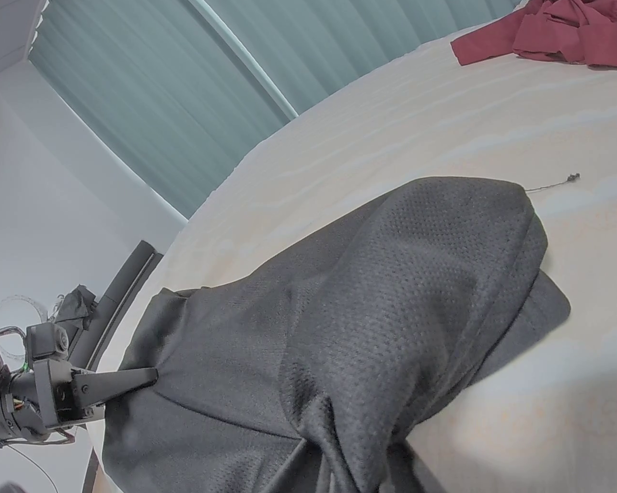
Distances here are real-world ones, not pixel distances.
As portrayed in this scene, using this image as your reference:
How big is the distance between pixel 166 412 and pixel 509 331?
0.691ft

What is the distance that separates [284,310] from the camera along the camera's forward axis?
128 mm

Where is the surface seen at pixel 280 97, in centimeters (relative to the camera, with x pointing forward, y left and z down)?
(149.2, 19.7, -94.1)

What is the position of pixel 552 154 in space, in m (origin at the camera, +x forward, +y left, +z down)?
(0.101, -0.138, -0.061)

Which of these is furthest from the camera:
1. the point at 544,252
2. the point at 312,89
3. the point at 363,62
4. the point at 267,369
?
the point at 312,89

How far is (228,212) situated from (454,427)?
0.537 m

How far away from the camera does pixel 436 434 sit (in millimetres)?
59

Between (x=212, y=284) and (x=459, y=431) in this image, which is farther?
(x=212, y=284)

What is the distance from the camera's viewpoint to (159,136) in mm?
1867

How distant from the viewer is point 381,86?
1.786ft

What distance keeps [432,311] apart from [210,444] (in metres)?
0.131

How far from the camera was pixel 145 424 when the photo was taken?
0.142m

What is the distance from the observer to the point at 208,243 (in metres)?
0.460

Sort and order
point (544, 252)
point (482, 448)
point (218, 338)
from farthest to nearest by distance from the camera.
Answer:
1. point (218, 338)
2. point (544, 252)
3. point (482, 448)

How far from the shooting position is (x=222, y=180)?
81.69 inches

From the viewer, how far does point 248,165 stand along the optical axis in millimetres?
946

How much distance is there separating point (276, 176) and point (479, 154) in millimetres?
372

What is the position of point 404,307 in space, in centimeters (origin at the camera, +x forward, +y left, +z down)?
(6.3, -2.6, 1.6)

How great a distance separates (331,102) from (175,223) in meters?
2.095

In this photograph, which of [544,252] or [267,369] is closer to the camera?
[544,252]

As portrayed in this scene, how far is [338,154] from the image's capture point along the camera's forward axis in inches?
12.92

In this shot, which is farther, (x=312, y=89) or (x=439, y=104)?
(x=312, y=89)

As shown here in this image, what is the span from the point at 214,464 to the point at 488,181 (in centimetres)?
18.3
